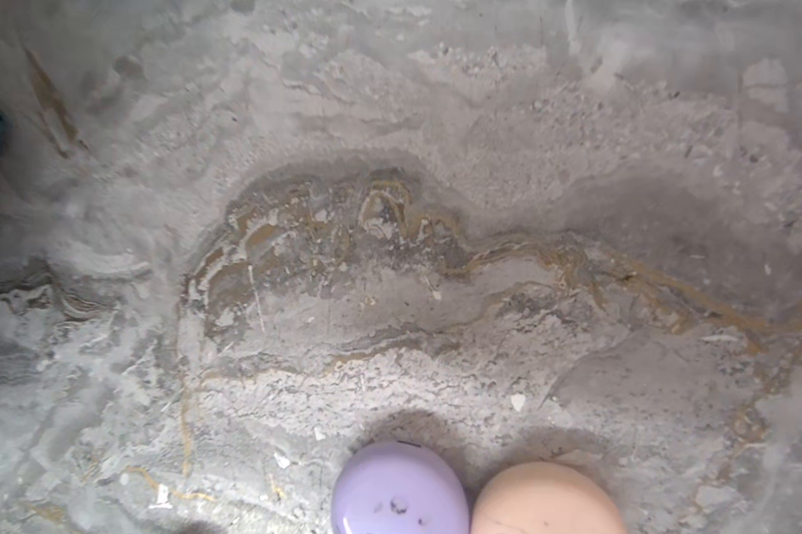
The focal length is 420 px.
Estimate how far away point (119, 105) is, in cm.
18.3
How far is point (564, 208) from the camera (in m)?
0.15
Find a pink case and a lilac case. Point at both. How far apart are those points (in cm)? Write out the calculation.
Pink case: pixel (573, 523), depth: about 13.3 cm
Lilac case: pixel (400, 517), depth: about 14.4 cm
Offset in the image plane: about 5.4 cm
Depth offset = 14.4 - 13.3 = 1.1 cm
Straight-line distance = sqrt(offset in the image plane^2 + depth offset^2) = sqrt(5.4^2 + 1.1^2) = 5.5 cm
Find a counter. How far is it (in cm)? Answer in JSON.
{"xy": [422, 211], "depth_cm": 15.9}
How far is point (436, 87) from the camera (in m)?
0.15
